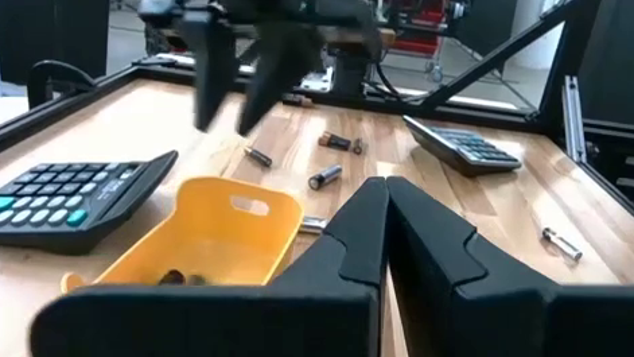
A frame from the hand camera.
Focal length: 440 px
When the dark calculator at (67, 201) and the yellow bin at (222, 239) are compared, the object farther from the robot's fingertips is the dark calculator.
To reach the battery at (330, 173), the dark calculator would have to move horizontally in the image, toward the right.
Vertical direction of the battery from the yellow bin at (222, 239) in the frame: up
